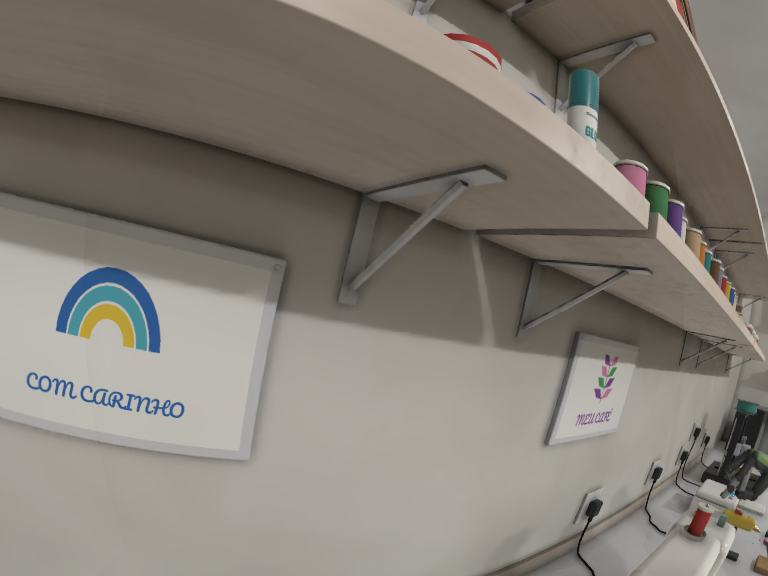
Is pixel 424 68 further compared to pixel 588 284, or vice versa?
pixel 588 284

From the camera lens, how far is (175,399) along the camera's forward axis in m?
0.285

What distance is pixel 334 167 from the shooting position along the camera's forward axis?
29.6cm

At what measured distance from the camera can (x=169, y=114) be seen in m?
0.224

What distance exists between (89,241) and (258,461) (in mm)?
255

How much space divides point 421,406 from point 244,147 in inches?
12.91

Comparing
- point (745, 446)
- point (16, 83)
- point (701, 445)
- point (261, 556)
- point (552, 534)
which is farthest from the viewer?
point (701, 445)

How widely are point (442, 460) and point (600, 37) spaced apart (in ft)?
2.043

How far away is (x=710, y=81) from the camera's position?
36.6cm

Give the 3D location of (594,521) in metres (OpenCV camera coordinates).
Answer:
(0.545, 0.605, 0.758)

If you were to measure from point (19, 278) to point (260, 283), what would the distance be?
0.216 metres

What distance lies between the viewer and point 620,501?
83.1 cm

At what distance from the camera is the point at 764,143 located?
1.167 meters

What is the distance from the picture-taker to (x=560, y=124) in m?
0.172

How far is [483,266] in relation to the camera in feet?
1.465

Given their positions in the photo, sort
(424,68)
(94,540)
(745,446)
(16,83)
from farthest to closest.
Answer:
(745,446) > (94,540) > (16,83) > (424,68)

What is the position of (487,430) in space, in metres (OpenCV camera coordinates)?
(0.142, 0.195, 0.486)

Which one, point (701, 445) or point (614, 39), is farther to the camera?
point (701, 445)

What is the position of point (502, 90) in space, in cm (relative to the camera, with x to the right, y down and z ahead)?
(5.3, -8.9, 15.0)

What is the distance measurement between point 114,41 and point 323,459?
394 millimetres

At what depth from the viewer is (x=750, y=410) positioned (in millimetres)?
1069

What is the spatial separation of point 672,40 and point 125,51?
598 mm

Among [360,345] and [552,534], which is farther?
[552,534]
